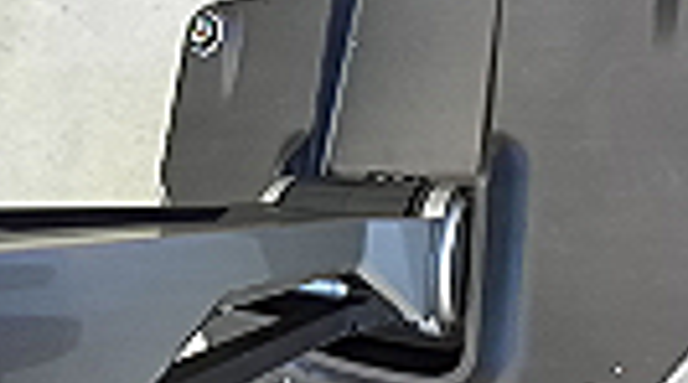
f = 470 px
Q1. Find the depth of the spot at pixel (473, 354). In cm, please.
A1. 35.7 centimetres or so.

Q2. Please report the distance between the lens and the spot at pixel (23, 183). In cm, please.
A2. About 126.0 centimetres from the camera.

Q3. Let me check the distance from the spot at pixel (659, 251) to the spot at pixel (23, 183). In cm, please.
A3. About 141.3 centimetres.

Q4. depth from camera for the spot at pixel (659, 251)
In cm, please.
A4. The spot at pixel (659, 251) sits about 33.6 centimetres away.

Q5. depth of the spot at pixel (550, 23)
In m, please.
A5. Depth: 0.397 metres.

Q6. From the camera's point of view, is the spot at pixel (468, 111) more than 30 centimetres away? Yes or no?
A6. Yes.

